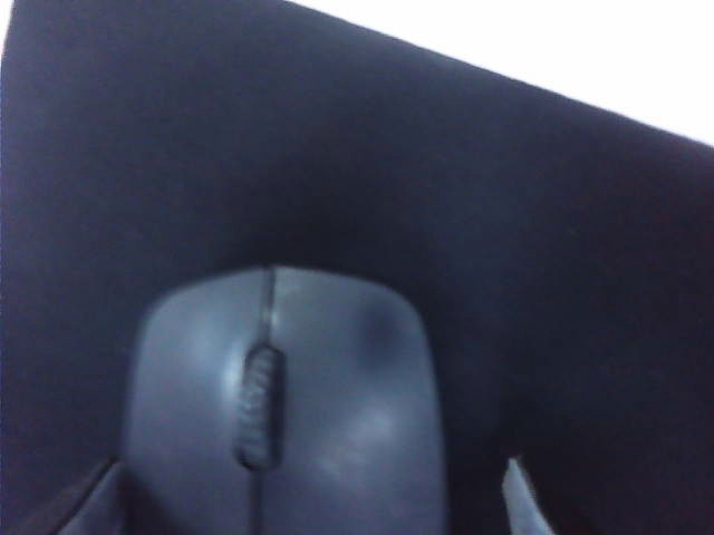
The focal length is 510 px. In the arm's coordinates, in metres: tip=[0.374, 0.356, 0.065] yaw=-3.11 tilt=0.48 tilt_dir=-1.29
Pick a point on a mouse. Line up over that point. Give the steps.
Mouse: pixel (285, 401)
Spot straight below the gripper: (316, 463)
Error right in the picture ≈ -0.005 m
Error up in the picture ≈ 0.013 m
Picture right, in the arm's axes = (cos(yaw), sin(yaw)) = (cos(-3.11), sin(-3.11)) = (-1.000, -0.032)
Picture up, in the arm's axes = (-sin(yaw), cos(yaw)) = (0.032, -1.000)
Move = error right × picture right + error up × picture up = -0.005 × (-1.000, -0.032) + 0.013 × (0.032, -1.000) = (0.005, -0.013) m
Goal = tip + move = (0.374, 0.356) + (0.005, -0.013) = (0.379, 0.343) m
Length of the move = √(0.005² + (-0.013)²) = 0.014 m
Lined up already (within 0.02 m)? 0.014 < 0.02, so yes
